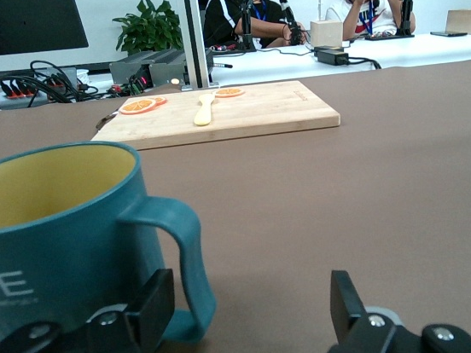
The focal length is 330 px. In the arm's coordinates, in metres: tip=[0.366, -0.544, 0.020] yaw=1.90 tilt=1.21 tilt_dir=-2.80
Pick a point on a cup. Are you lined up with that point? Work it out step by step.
Cup: at (65, 234)
Going straight down, the gripper lands at: (256, 334)
Error right in the image: about -0.060 m
Error up in the image: about -0.026 m (as if seen from straight overhead; perspective puts the point's pixel above the landing spot)
Image right, in the arm's axes = (cos(yaw), sin(yaw)) = (cos(1.90), sin(1.90)) = (-0.323, 0.946)
Image up, in the arm's axes = (-sin(yaw), cos(yaw)) = (-0.946, -0.323)
Move = error right * image right + error up * image up = -0.060 * (-0.323, 0.946) + (-0.026) * (-0.946, -0.323) = (0.044, -0.048) m
Target = tip + move = (0.366, -0.544) + (0.044, -0.048) = (0.410, -0.592) m
Distance to move = sqrt(0.044^2 + (-0.048)^2) = 0.065 m
Lined up (within 0.02 m)? 0.065 >= 0.02, so no
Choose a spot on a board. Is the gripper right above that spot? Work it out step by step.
Board: at (252, 110)
Going straight down, the gripper lands at: (256, 334)
Error right in the image: about -0.017 m
Error up in the image: about 0.363 m
Image right, in the arm's axes = (cos(yaw), sin(yaw)) = (cos(1.90), sin(1.90)) = (-0.323, 0.946)
Image up, in the arm's axes = (-sin(yaw), cos(yaw)) = (-0.946, -0.323)
Move = error right * image right + error up * image up = -0.017 * (-0.323, 0.946) + 0.363 * (-0.946, -0.323) = (-0.338, -0.133) m
Target = tip + move = (0.366, -0.544) + (-0.338, -0.133) = (0.028, -0.677) m
Distance to move = sqrt((-0.338)^2 + (-0.133)^2) = 0.363 m
Lined up (within 0.02 m)? 0.363 >= 0.02, so no
